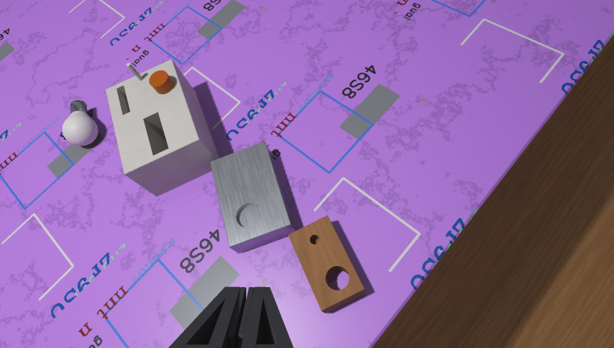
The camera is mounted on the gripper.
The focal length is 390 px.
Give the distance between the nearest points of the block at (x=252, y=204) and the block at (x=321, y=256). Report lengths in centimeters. 0.6
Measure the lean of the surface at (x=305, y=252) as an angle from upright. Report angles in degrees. 90
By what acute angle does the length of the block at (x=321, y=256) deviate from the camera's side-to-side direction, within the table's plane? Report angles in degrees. 66
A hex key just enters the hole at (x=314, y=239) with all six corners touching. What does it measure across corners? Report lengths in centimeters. 0.8
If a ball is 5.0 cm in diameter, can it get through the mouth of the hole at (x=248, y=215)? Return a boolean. False
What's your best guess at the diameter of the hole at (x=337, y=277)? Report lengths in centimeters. 1.9
